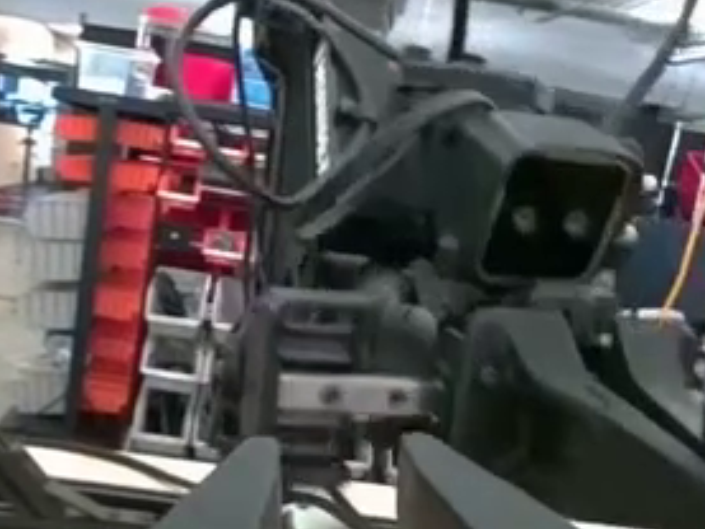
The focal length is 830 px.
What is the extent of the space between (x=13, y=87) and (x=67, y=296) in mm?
3014

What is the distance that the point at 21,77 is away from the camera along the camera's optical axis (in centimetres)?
498.1

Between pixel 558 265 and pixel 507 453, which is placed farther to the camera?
pixel 558 265

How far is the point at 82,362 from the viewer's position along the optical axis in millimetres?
2381

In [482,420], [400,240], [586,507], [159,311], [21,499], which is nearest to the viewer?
[586,507]

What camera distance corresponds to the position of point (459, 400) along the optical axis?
0.758ft

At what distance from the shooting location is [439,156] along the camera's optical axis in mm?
305

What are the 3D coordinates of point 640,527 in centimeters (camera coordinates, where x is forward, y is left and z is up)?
(19.6, -6.6, -6.2)

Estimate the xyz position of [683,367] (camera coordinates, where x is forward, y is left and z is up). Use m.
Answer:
(0.244, -0.093, -0.030)

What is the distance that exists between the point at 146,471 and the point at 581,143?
1.570ft

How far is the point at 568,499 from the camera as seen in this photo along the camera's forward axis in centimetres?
21.2

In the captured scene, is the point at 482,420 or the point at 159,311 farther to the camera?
the point at 159,311

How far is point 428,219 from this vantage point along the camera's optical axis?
1.019ft

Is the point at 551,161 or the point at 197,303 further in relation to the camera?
the point at 197,303

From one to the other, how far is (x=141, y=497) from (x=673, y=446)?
0.455 m

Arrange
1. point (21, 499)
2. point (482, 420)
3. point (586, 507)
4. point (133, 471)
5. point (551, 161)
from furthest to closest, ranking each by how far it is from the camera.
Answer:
1. point (133, 471)
2. point (21, 499)
3. point (551, 161)
4. point (482, 420)
5. point (586, 507)

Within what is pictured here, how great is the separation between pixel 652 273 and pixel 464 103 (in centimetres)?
224.5

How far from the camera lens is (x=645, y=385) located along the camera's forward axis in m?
0.228

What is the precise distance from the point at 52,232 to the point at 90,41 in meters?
0.614

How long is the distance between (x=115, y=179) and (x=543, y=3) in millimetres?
3461

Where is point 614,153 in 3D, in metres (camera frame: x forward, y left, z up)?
(0.264, -0.078, 0.033)

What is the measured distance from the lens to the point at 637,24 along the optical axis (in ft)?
16.684

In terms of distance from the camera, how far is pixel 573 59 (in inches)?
200.73
